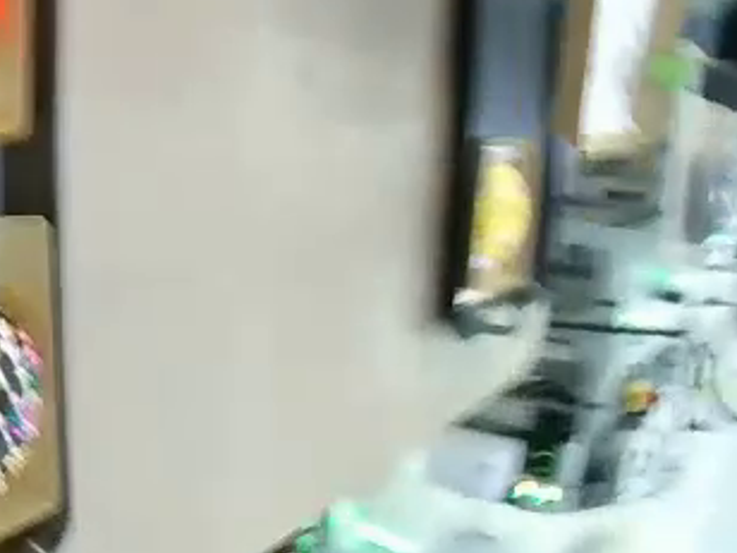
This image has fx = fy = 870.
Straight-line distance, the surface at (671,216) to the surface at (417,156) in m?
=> About 2.019 metres
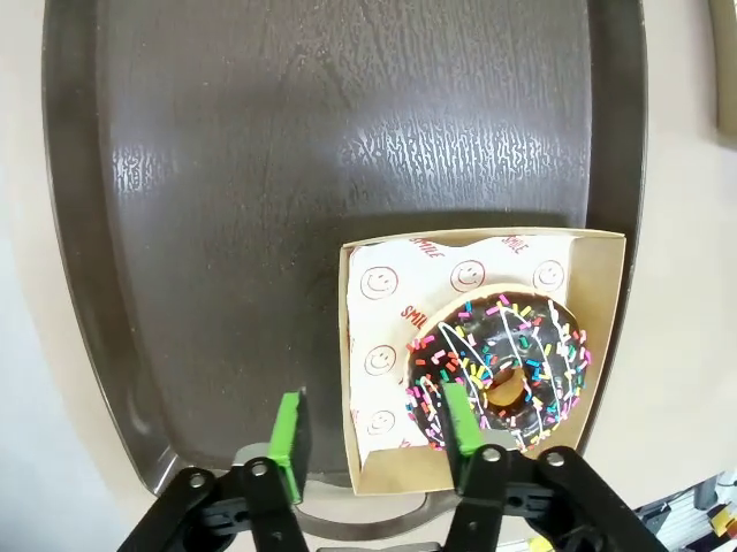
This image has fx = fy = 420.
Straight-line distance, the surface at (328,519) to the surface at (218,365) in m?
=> About 0.124 metres
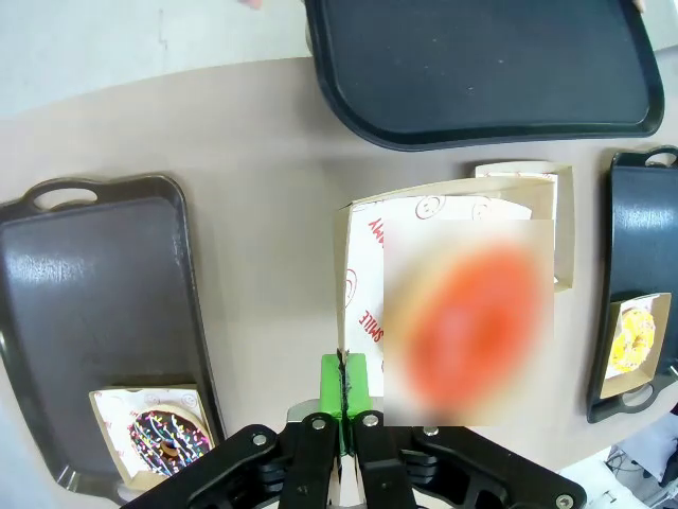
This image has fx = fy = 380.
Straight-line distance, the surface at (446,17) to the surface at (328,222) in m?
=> About 0.253 metres
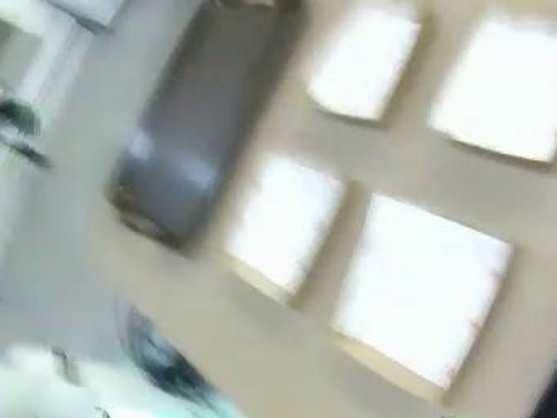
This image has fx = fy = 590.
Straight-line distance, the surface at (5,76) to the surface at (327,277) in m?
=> About 3.796 metres
